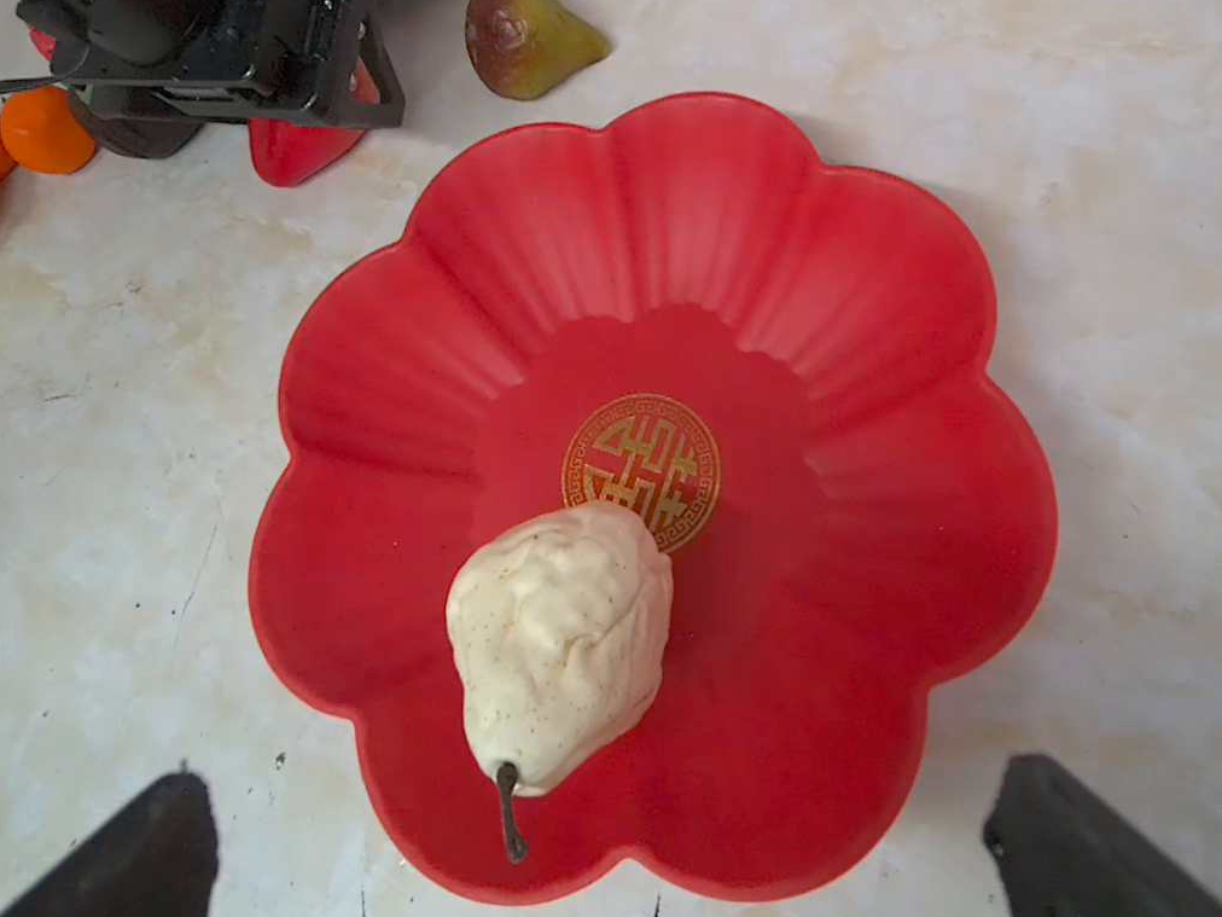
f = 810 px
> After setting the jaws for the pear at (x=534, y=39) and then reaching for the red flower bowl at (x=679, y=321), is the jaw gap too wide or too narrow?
Too narrow
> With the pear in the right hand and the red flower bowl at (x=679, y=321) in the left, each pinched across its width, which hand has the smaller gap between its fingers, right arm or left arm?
Right arm
